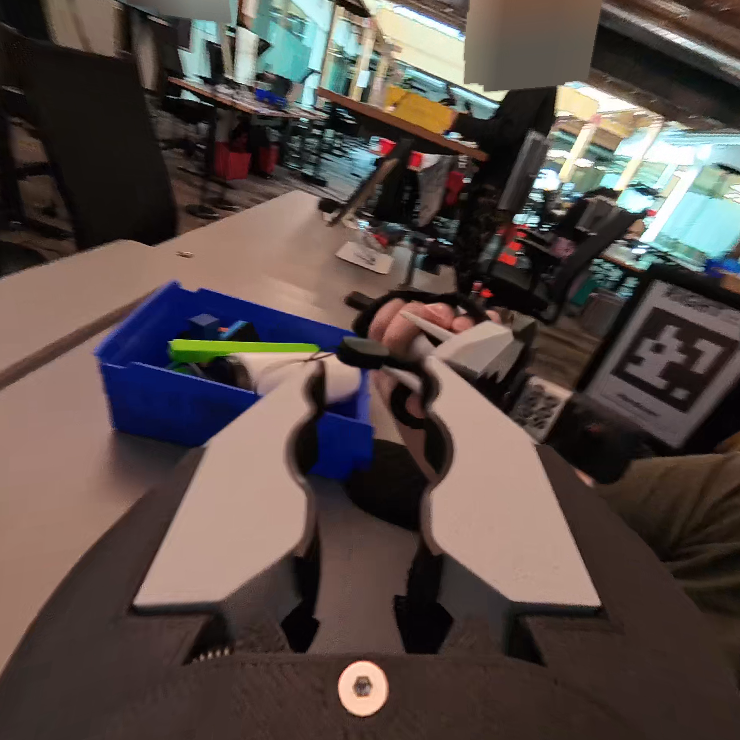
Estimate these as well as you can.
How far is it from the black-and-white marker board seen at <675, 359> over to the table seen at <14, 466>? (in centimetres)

98.3 centimetres

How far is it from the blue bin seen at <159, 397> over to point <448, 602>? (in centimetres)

41.6 centimetres

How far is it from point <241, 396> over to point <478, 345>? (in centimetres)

29.6 centimetres

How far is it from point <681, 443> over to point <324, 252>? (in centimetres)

106.2 centimetres

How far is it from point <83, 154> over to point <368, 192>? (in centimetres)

68.2 centimetres

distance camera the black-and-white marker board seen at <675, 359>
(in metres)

0.771 metres

